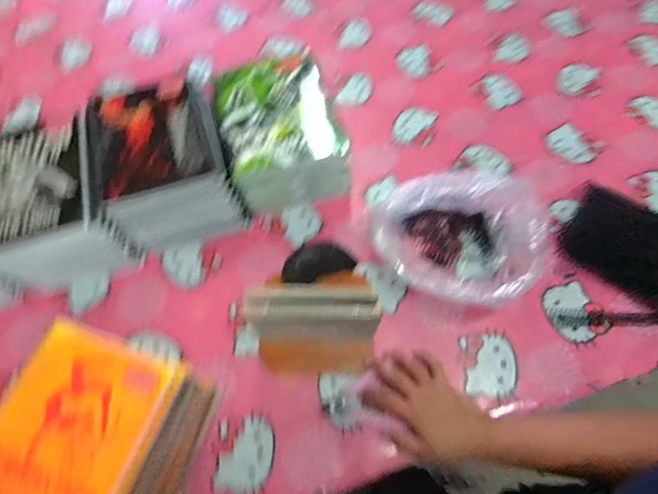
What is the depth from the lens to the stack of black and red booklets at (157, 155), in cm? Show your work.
Opposite edges: (141, 87), (175, 245)
Physical size across the line of sight ≈ 23.6 cm
Apparent size = √((175 - 141)² + (245 - 87)²) = 162 px
Focal length ≈ 390 px
Depth = focal length × physical size / apparent size = 390 × 23.6 / 162 = 56.8 cm
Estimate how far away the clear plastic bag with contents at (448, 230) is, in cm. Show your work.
Opposite edges: (369, 231), (550, 231)
Physical size across the line of sight ≈ 23.7 cm
Apparent size = 550 - 369 = 181 px
Depth = focal length × physical size / apparent size = 390 × 23.7 / 181 = 51.1 cm
